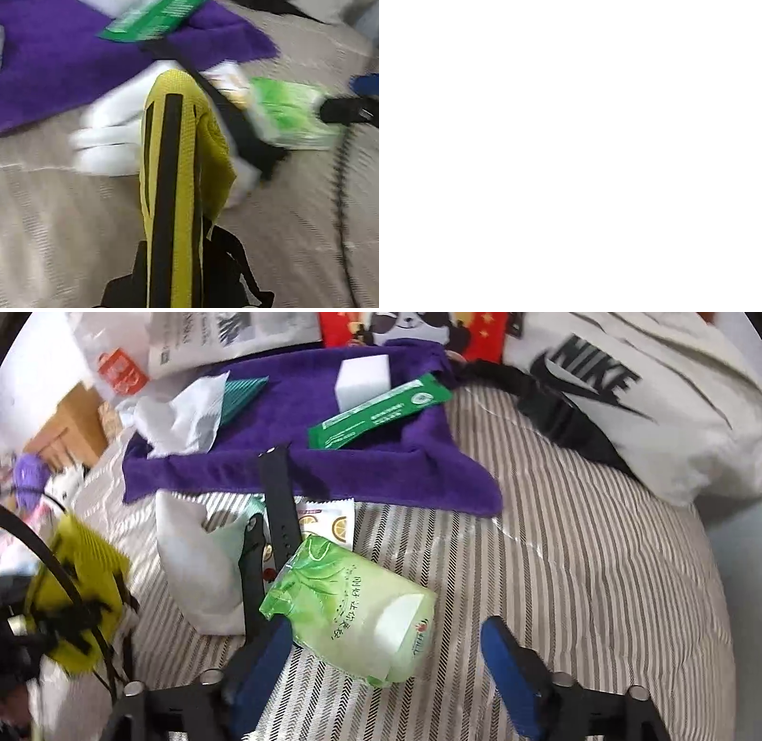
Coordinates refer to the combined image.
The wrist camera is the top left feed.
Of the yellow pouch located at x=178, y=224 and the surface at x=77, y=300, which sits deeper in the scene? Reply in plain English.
Seen from the camera, of the yellow pouch located at x=178, y=224 and the surface at x=77, y=300 the further one is the surface at x=77, y=300.

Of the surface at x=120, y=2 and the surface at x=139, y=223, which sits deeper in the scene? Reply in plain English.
Seen from the camera, of the surface at x=120, y=2 and the surface at x=139, y=223 the further one is the surface at x=120, y=2.

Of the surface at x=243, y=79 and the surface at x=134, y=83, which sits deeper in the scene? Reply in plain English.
Seen from the camera, of the surface at x=243, y=79 and the surface at x=134, y=83 the further one is the surface at x=243, y=79.

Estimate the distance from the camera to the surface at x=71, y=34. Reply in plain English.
In this image, the depth of the surface at x=71, y=34 is roughly 28.4cm.

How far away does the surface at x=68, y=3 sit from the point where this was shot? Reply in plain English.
From the viewpoint of this photo, the surface at x=68, y=3 is 31.9cm away.

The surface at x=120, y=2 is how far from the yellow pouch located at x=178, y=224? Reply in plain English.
The actual distance between the yellow pouch located at x=178, y=224 and the surface at x=120, y=2 is close to 28.5cm.

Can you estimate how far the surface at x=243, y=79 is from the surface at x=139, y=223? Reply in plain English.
Straight-line distance, the surface at x=139, y=223 to the surface at x=243, y=79: 15.0cm.

